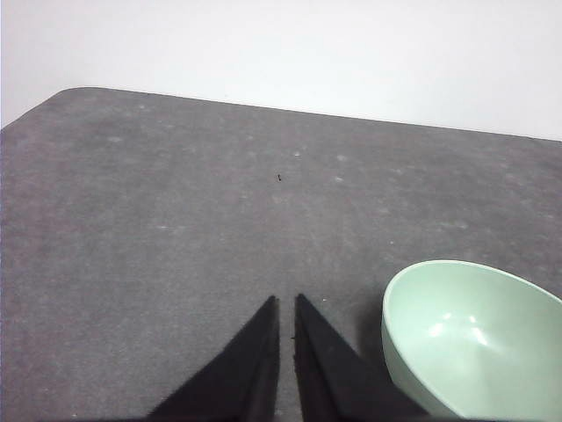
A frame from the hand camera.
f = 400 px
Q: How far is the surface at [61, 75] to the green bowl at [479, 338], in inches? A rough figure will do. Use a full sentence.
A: The surface at [61, 75] and the green bowl at [479, 338] sit about 28 in from each other.
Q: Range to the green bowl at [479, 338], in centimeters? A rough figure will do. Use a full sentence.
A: The green bowl at [479, 338] appears at a camera distance of 29 cm.
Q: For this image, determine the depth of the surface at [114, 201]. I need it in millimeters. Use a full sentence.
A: The camera is separated from the surface at [114, 201] by 392 mm.
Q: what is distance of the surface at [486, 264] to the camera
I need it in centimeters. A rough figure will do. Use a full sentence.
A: The z-distance from the camera to the surface at [486, 264] is 39 cm.
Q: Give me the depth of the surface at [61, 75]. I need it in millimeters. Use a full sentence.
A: Relative to the camera, the surface at [61, 75] sits at a depth of 661 mm.
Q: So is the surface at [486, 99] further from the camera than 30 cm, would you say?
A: yes
